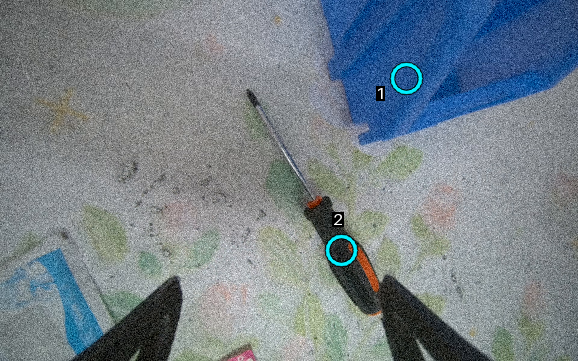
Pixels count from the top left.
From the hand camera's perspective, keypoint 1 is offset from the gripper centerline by 8.2cm up.
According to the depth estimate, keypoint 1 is 11.0cm from the camera.
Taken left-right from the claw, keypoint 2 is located 4.5cm right.
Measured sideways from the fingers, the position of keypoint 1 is 6.9cm right.
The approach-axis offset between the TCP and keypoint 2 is 5.2cm.
